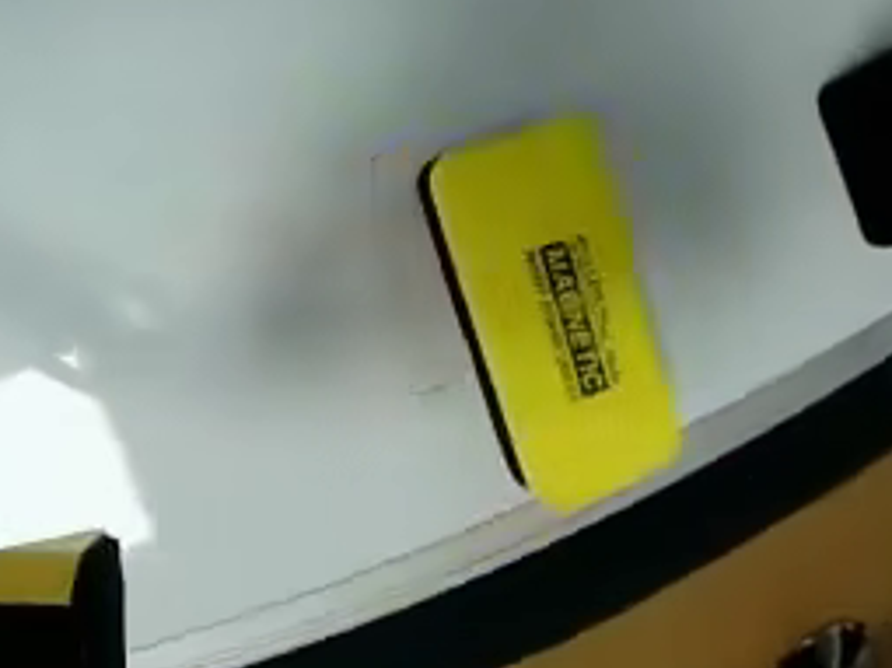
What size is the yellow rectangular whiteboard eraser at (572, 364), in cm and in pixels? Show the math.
Real size ≈ 10.8 cm
Edge pixels: (503, 137), (612, 492)
Apparent size = √((612 - 503)² + (492 - 137)²) = 371 px
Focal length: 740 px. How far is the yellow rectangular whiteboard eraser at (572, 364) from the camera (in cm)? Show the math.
Distance from the camera = focal length × real size / apparent size = 740 × 10.8 / 371 = 21.5 cm
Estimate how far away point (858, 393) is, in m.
0.29
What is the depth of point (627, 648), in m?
1.14
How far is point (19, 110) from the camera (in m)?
0.17
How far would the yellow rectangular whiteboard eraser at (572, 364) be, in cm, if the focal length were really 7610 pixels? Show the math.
Distance from the camera = focal length × real size / apparent size = 7610 × 10.8 / 371 = 221.5 cm
